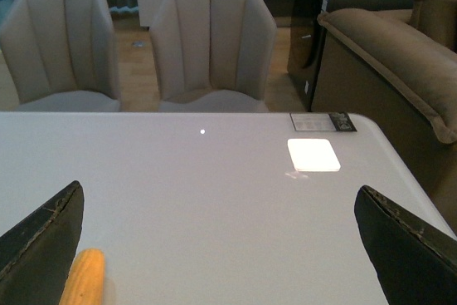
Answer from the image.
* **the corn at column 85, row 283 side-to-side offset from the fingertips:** Left by 13.9 cm.
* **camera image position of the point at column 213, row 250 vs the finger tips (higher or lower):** Lower.
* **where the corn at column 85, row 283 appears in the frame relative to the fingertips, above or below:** Below.
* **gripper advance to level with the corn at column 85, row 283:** 17.1 cm.
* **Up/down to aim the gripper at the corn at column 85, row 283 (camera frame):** Down.
